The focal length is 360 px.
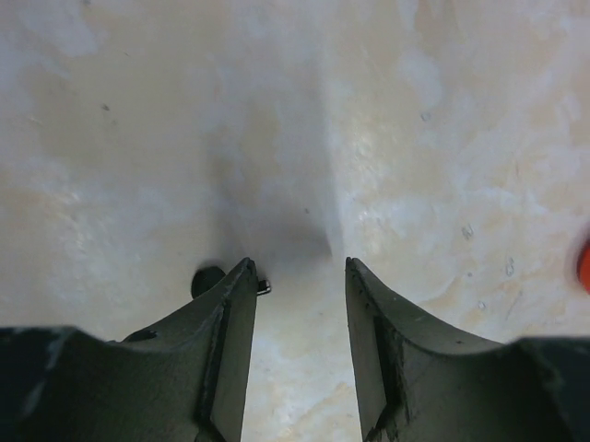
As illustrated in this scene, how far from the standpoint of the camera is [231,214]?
14.3cm

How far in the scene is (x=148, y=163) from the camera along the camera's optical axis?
0.130m

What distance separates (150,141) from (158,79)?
0.021 m

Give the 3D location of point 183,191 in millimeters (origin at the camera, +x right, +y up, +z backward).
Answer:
(-44, 12, -136)

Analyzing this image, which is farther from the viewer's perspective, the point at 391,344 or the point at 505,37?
the point at 505,37

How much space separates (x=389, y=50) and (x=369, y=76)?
13 millimetres

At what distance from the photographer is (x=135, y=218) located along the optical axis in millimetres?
135

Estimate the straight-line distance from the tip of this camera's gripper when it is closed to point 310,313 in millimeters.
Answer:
30

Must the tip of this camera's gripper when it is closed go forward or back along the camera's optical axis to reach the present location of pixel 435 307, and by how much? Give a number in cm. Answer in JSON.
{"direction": "forward", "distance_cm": 3.6}

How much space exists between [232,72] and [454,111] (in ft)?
0.306

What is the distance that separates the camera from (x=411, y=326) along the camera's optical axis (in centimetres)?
8.1

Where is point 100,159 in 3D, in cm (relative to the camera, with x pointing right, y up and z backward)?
(-7.0, 2.2, -12.6)

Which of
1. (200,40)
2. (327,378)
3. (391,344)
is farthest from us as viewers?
(327,378)

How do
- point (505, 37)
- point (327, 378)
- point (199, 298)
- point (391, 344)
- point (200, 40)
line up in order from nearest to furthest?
1. point (391, 344)
2. point (199, 298)
3. point (200, 40)
4. point (505, 37)
5. point (327, 378)

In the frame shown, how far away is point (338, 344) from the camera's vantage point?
17.8cm

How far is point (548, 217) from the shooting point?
0.184 metres

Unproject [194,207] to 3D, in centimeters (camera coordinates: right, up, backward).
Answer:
(-4.0, 0.5, -13.9)

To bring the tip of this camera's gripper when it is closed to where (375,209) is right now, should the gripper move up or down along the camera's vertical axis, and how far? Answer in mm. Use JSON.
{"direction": "up", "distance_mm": 24}

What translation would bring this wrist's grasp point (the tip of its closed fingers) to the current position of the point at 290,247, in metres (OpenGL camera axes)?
(-0.005, 0.008, -0.005)

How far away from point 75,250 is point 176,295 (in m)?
0.041

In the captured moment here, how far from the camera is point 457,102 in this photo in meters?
0.152

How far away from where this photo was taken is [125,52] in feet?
0.385

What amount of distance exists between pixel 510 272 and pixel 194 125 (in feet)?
0.568

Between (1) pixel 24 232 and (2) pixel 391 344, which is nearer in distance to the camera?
(2) pixel 391 344

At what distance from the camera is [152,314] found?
14.9 cm

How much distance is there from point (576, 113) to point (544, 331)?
125mm

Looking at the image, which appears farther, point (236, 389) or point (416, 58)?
point (416, 58)
